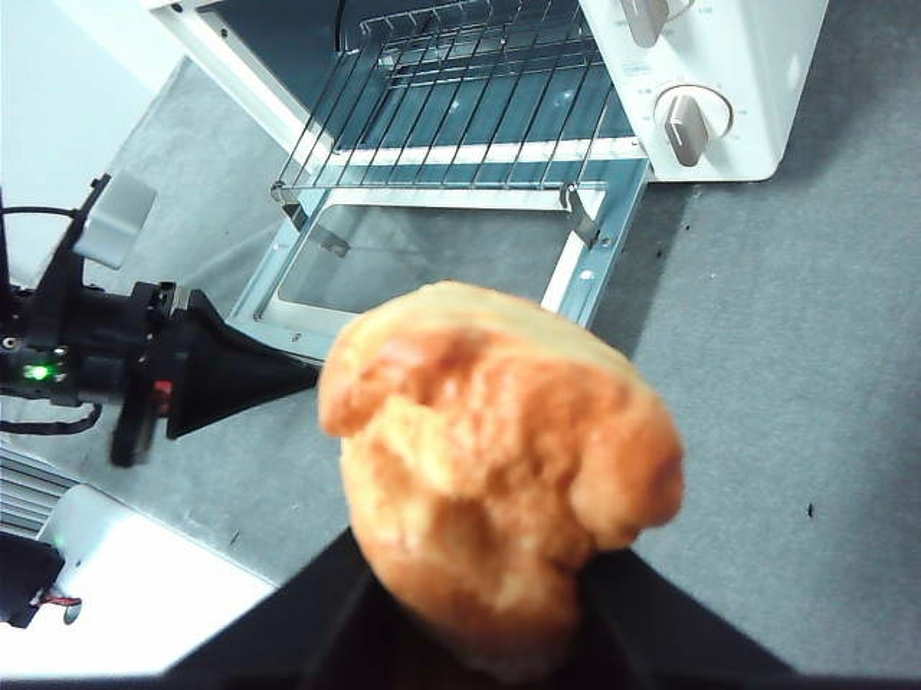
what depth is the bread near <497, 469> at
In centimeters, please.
7.7

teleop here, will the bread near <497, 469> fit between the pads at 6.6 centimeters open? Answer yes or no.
yes

